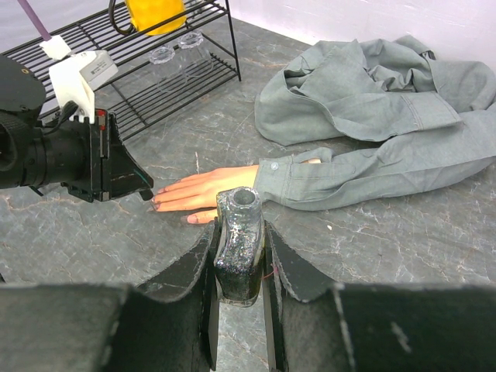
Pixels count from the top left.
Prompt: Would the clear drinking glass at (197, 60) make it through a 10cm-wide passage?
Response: Yes.

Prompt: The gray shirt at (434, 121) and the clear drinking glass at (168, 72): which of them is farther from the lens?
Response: The clear drinking glass.

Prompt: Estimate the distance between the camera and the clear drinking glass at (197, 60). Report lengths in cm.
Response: 61.3cm.

